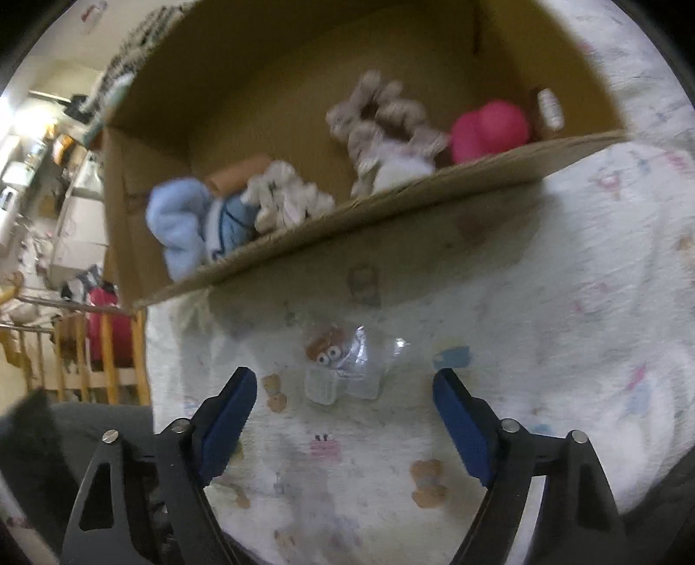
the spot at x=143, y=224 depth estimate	7 in
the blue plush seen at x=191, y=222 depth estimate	5 in
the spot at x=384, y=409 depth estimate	5 in
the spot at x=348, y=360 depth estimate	6 in
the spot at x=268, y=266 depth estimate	7 in
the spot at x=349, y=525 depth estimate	5 in
